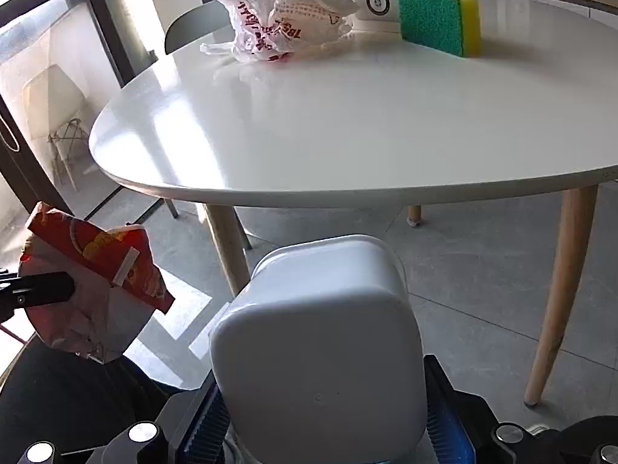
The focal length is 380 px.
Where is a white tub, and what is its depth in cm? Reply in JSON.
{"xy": [323, 348], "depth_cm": 8.8}
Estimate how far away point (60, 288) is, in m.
0.18
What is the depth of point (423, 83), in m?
0.24
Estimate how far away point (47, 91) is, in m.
1.24
